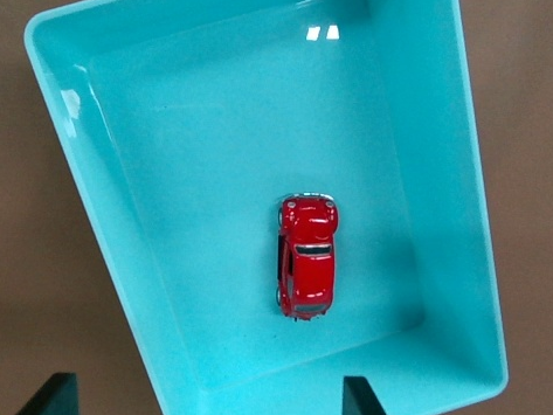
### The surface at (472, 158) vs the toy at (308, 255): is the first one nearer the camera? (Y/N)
Y

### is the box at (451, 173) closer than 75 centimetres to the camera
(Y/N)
Y

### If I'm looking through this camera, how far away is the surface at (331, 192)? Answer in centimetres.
38.3

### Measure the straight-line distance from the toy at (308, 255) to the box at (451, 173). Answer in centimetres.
11.9

